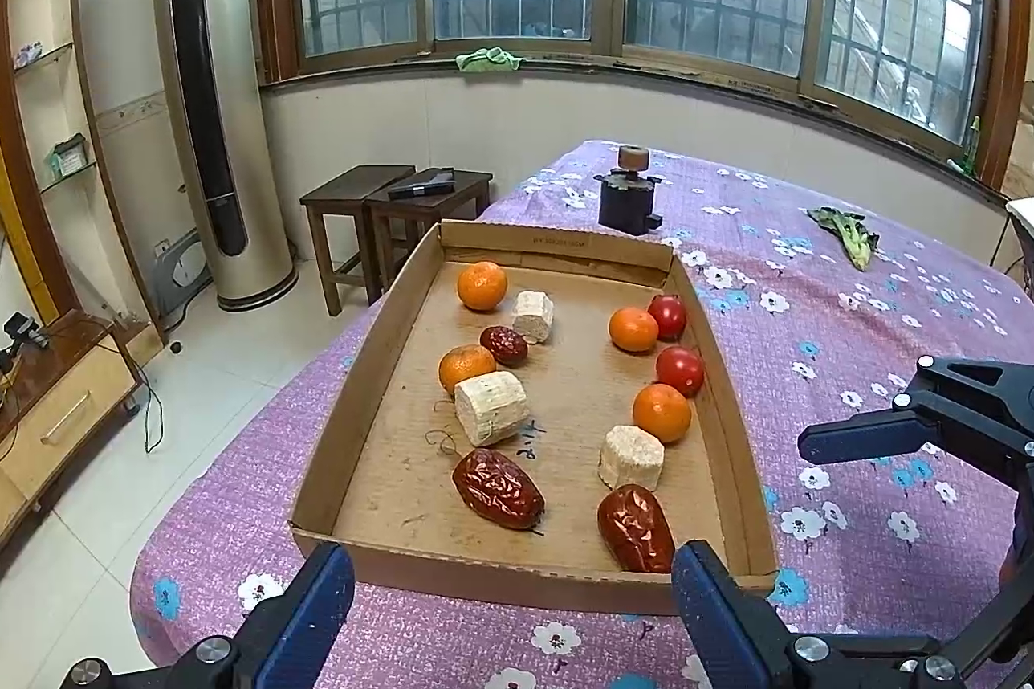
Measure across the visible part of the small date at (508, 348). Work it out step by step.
Actual size ~ 3.1 cm
Endpoints: (489, 327), (523, 364)
Size in pixels = sqrt((523 - 489)**2 + (364 - 327)**2) = 50 px
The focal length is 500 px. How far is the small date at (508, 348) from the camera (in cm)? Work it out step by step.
Depth = focal length * actual size / size in pixels = 500 * 3.1 / 50 = 31.0 cm
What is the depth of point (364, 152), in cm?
163.3
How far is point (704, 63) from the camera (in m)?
1.157
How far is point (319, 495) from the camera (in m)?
0.212
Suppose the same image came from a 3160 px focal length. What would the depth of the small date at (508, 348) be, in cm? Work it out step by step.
Depth = focal length * actual size / size in pixels = 3160 * 3.1 / 50 = 195.9 cm
